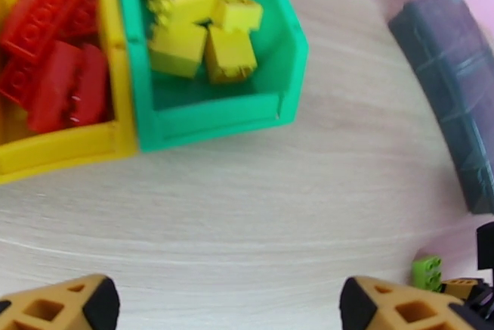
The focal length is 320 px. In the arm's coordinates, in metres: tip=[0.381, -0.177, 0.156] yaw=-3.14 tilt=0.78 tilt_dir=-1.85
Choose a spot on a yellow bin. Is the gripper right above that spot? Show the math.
Yellow bin: pixel (7, 154)
Spot straight below the gripper: (176, 252)
Error right in the image ≈ -0.123 m
Error up in the image ≈ 0.056 m
Image right, in the arm's axes = (cos(yaw), sin(yaw)) = (cos(-3.14), sin(-3.14)) = (-1.000, -0.002)
Image up, in the arm's axes = (-sin(yaw), cos(yaw)) = (0.002, -1.000)
Move = error right · image right + error up · image up = -0.123 · (-1.000, -0.002) + 0.056 · (0.002, -1.000) = (0.123, -0.056) m
Target = tip + move = (0.381, -0.177) + (0.123, -0.056) = (0.504, -0.233) m
Length of the move = √(0.123² + (-0.056)²) = 0.135 m
Lined up (within 0.02 m)? 0.135 ≥ 0.02, so no
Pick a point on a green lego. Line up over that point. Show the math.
Green lego: pixel (427, 267)
Spot straight below the gripper: (176, 252)
Error right in the image ≈ 0.254 m
Error up in the image ≈ -0.038 m
Image right, in the arm's axes = (cos(yaw), sin(yaw)) = (cos(-3.14), sin(-3.14)) = (-1.000, -0.002)
Image up, in the arm's axes = (-sin(yaw), cos(yaw)) = (0.002, -1.000)
Move = error right · image right + error up · image up = 0.254 · (-1.000, -0.002) + (-0.038) · (0.002, -1.000) = (-0.254, 0.037) m
Target = tip + move = (0.381, -0.177) + (-0.254, 0.037) = (0.127, -0.140) m
Length of the move = √((-0.254)² + 0.037²) = 0.257 m
Lined up before the move (within 0.02 m)? 0.257 ≥ 0.02, so no
